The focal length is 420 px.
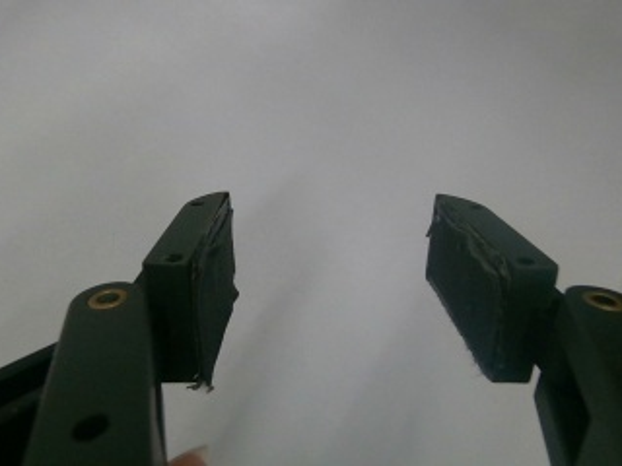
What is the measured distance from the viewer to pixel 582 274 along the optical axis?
0.200 m

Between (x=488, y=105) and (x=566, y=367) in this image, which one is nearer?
(x=566, y=367)

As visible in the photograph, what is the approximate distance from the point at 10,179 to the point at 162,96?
0.070 m

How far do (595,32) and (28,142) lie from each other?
0.318 m

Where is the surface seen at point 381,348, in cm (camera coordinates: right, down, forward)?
(2.8, 4.6, 17.0)

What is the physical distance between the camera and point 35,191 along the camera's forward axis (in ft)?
0.535

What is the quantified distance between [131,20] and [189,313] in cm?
17.9

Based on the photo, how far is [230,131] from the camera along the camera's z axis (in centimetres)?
18.9

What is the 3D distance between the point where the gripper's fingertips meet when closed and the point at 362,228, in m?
0.080

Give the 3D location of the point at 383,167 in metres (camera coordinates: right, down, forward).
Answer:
(0.034, -0.030, 0.198)

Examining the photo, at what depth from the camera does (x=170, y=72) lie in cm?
19.3

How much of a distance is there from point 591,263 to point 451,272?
147 millimetres

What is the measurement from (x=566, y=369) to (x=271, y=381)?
109mm

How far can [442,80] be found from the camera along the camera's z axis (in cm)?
22.3

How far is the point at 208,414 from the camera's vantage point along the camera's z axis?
0.149m

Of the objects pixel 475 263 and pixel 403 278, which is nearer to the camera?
pixel 475 263

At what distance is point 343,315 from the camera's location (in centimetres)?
17.1

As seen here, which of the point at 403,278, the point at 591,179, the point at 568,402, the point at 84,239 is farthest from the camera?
the point at 591,179

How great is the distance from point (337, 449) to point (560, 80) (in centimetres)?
23.0

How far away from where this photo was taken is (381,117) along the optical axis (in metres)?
0.208

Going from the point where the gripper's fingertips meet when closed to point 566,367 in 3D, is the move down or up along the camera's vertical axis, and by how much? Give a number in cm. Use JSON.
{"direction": "down", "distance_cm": 2.7}

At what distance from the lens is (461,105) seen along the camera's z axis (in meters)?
0.220

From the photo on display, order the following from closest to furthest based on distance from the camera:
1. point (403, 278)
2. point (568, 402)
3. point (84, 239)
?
point (568, 402) → point (84, 239) → point (403, 278)

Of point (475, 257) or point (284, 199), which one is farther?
point (284, 199)

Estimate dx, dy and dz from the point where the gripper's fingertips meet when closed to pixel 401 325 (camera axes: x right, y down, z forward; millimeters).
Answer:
(34, 43, 67)

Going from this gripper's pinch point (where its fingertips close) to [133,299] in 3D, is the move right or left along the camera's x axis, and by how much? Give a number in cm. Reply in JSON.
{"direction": "left", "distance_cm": 3.4}

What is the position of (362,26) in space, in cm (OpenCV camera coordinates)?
(2.7, -11.0, 22.5)
